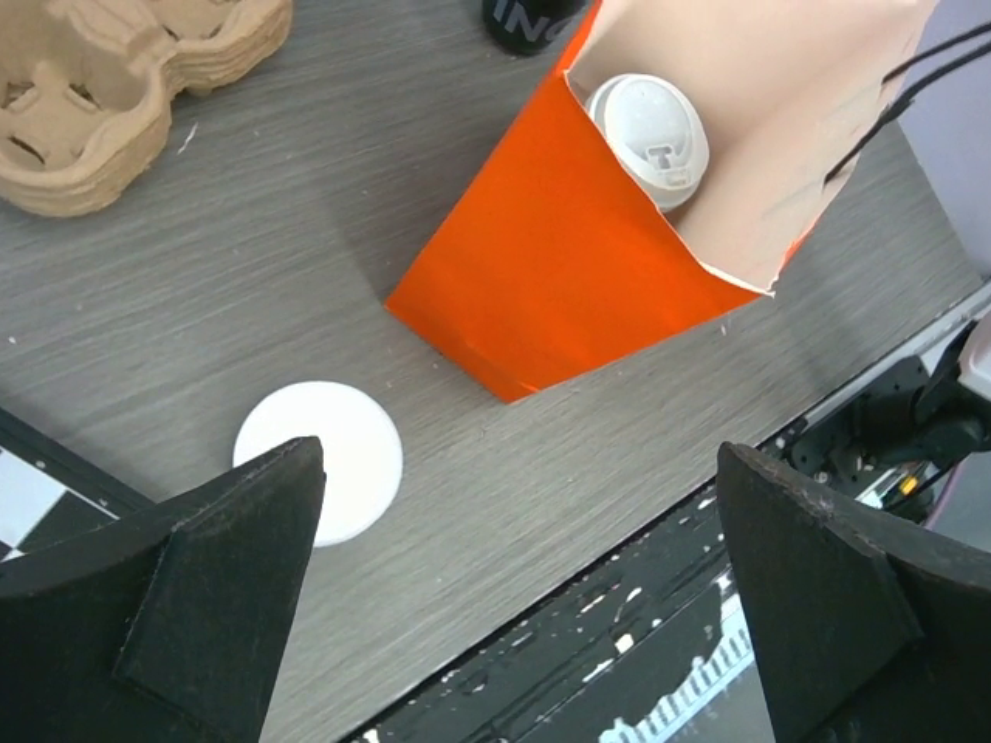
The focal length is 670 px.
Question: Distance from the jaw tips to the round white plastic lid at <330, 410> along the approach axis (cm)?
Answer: roughly 14.9 cm

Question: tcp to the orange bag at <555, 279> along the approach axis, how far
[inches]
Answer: roughly 6.0 in

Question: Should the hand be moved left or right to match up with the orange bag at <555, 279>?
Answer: right

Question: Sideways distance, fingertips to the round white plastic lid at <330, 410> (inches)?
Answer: left: 4.4 in

